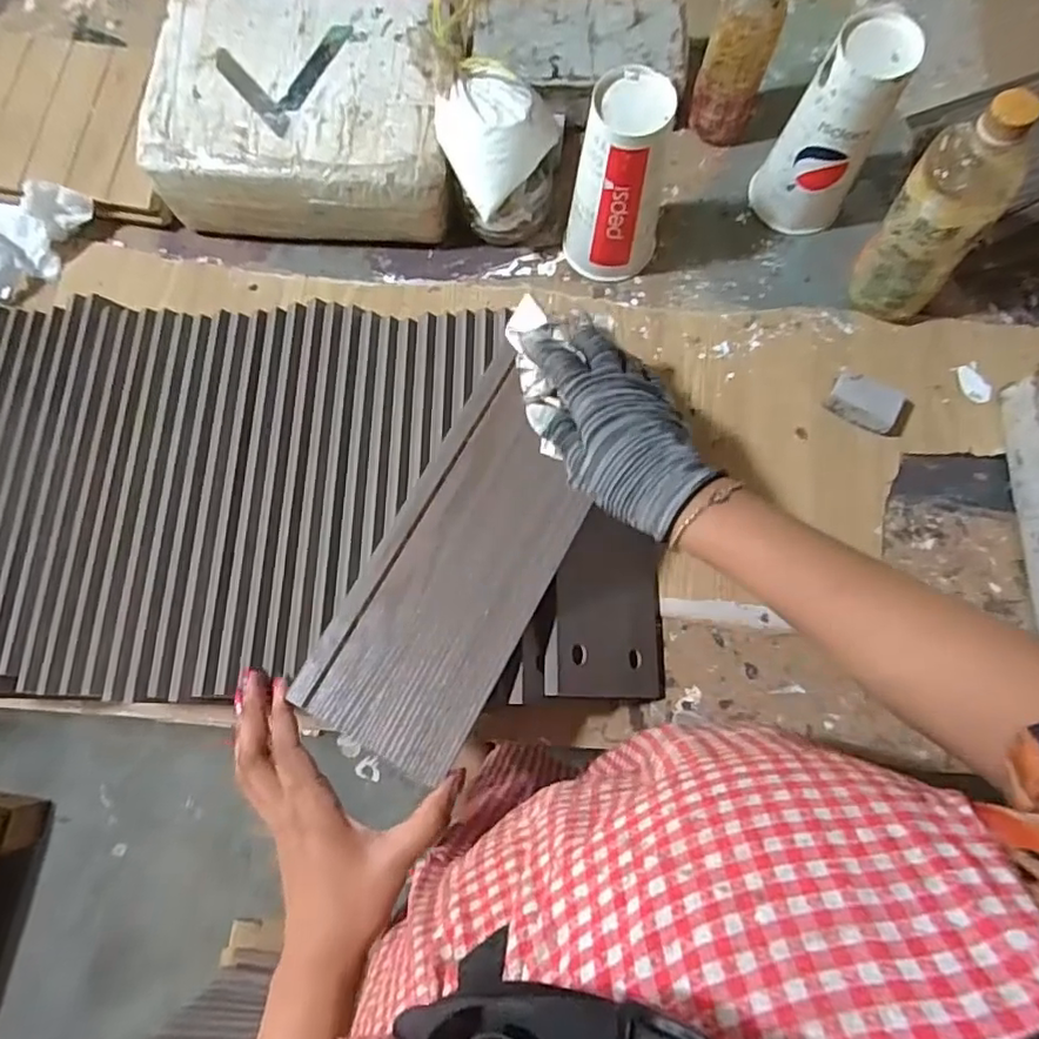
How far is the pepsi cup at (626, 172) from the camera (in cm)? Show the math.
Opposite edges: (638, 64), (601, 281)
Real size ≈ 18.8 cm
Apparent size = √((638 − 601)² + (281 − 64)²) = 220 px
Focal length ≈ 660 px
Distance from the camera = focal length × real size / apparent size = 660 × 18.8 / 220 = 56.4 cm
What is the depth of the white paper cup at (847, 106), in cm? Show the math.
Opposite edges: (903, 10), (772, 230)
Real size ≈ 22.1 cm
Apparent size = √((903 − 772)² + (230 − 10)²) = 256 px
Distance from the camera = focal length × real size / apparent size = 660 × 22.1 / 256 = 57.0 cm
